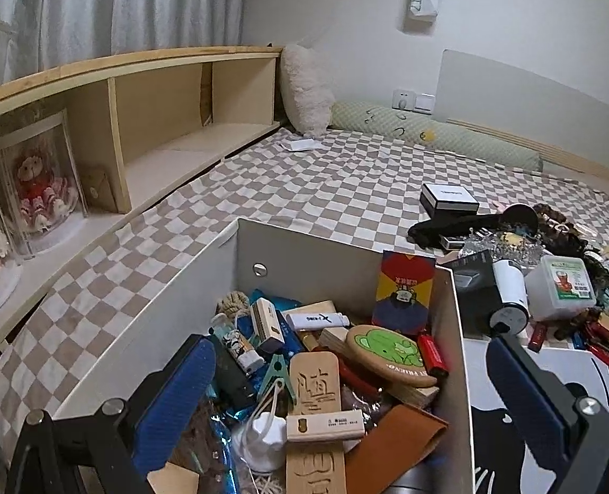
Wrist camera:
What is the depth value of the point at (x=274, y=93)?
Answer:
40.7 in, roughly.
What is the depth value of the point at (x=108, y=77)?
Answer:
15.7 in, roughly.
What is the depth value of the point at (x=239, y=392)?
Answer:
9.0 in, roughly.
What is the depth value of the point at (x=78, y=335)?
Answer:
13.0 in, roughly.
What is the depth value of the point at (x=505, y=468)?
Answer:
8.9 in, roughly.
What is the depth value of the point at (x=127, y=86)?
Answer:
27.2 in, roughly.
